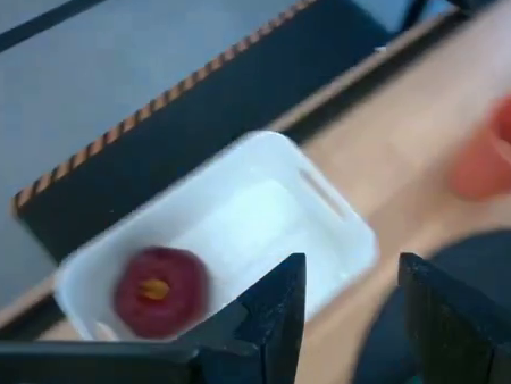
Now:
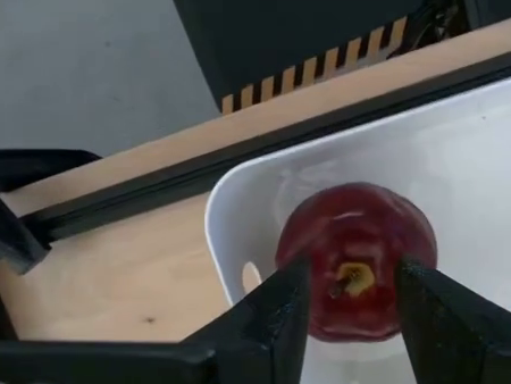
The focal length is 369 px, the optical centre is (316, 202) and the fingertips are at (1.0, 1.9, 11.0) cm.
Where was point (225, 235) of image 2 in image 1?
[79, 302]
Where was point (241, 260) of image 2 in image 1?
[93, 319]
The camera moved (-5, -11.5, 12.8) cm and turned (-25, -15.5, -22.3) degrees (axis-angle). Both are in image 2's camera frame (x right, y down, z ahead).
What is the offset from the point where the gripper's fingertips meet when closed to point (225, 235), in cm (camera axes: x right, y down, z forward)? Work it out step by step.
Same point in image 1: (79, 302)
Lens distortion: small
With the camera's turn undone = (79, 302) rotated by (25, 15.5, 22.3) degrees = (209, 69)
Parallax in y = 69 - 235 = -166 px
Pixels from centre = 69 - 202 = -133 px
Depth = (focal length * move down - pixels from centre * move ahead) / parallax = (369 * (-11.5) - (-133) * 12.8) / (-166) = (-4243.5 - (-1702.4)) / (-166) = -2541.1 / (-166) = 15.3 cm
Right of the camera = (x - centre x) * depth / focal length = (225 - 316) * 15.3 / 369 = -3.8 cm
Down from the camera = (y - centre y) * depth / focal length = (235 - 202) * 15.3 / 369 = 1.4 cm
Offset = (right, down, depth) - fingertips = (-3.8, 1.4, 15.3) - (1.0, 1.9, 11.0) = (-4.8, -0.5, 4.3) cm
Between the fingers? no
